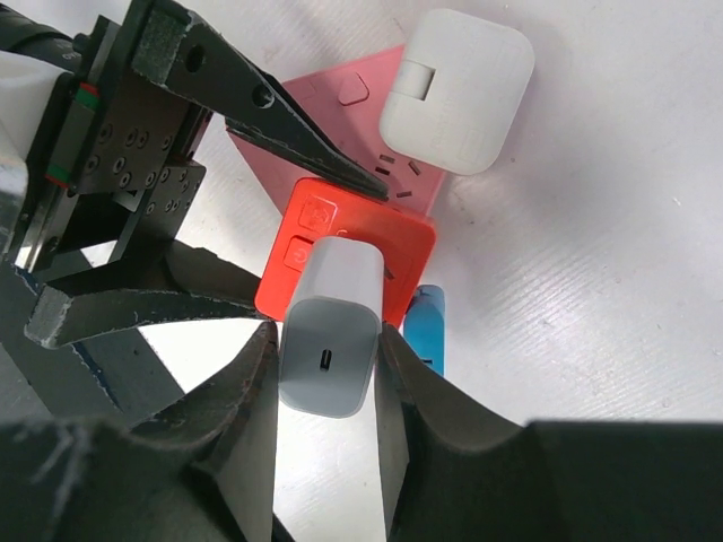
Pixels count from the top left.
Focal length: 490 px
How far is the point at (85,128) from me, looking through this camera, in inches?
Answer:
5.7 inches
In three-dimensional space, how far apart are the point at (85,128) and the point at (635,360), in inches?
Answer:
11.0 inches
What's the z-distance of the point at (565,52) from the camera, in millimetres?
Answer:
250 millimetres
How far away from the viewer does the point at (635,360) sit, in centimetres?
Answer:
27.0 centimetres
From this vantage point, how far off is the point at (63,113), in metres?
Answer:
0.140 metres
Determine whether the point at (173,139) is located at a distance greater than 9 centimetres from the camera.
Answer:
Yes
